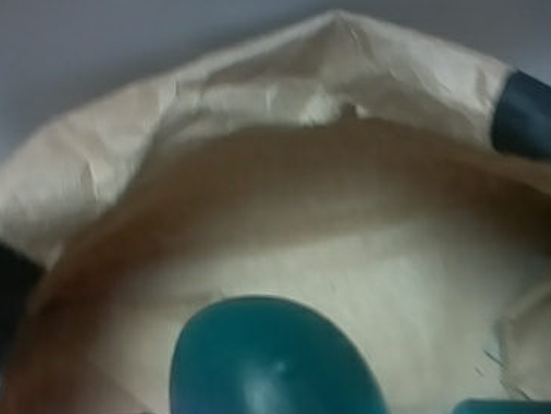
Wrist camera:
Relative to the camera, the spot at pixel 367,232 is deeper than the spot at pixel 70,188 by 0.088 m.
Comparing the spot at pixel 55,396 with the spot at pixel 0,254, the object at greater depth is the spot at pixel 55,396.
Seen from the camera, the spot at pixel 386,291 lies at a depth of 0.202 m.
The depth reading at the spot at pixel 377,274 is 0.204 m.
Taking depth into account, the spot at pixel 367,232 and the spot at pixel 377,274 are 0.018 m apart.
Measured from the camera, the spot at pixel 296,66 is 0.134 m away.
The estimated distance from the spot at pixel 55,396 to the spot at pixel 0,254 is 0.115 m.
